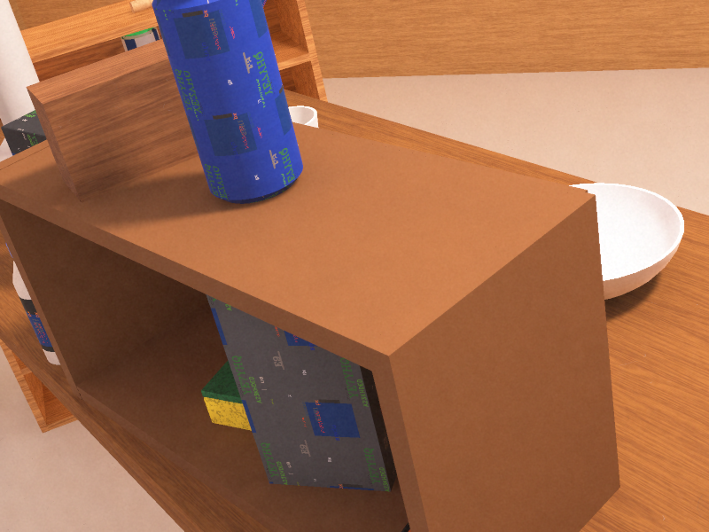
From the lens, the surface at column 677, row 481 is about 62.6 centimeters away.
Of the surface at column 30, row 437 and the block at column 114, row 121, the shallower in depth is the block at column 114, row 121.
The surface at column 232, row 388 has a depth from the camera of 72.8 centimeters.
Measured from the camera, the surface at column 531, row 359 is 51.9 centimeters away.
